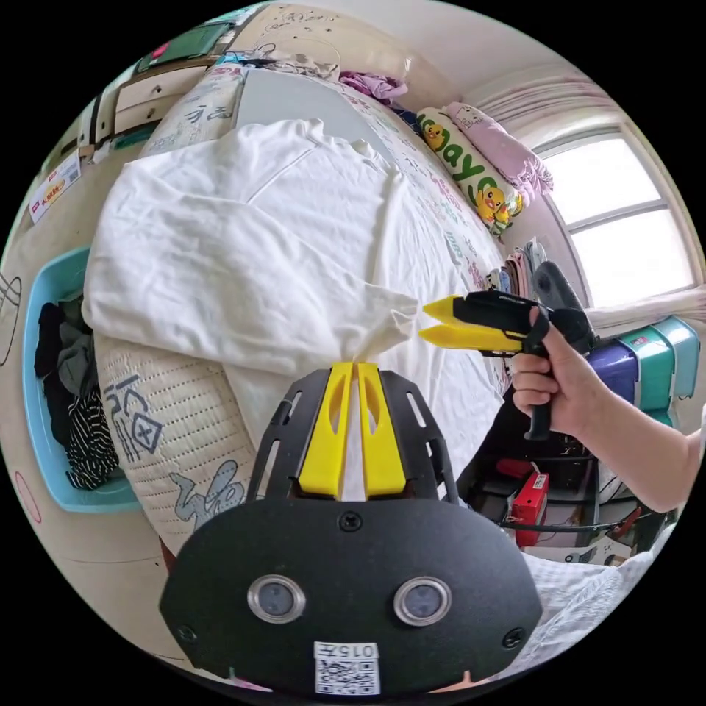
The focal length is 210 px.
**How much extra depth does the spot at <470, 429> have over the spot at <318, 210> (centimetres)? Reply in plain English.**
11.1 cm.

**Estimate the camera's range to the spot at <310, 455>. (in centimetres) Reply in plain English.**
Approximately 6.9 cm.

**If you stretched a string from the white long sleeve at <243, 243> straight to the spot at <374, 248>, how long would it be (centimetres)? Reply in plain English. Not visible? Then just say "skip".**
Estimated: 17.5 cm.

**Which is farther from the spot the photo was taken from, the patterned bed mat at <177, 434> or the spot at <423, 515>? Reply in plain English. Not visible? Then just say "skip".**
The patterned bed mat at <177, 434>, I'd say.

